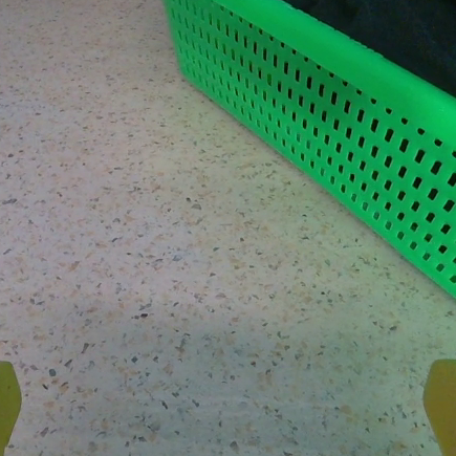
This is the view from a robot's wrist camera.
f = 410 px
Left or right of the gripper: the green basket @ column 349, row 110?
Right, no doubt.

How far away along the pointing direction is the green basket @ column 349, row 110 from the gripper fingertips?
109 mm in the pointing direction.

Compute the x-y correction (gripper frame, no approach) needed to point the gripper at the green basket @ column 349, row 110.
The gripper should go 55 mm to the right and 41 mm up.

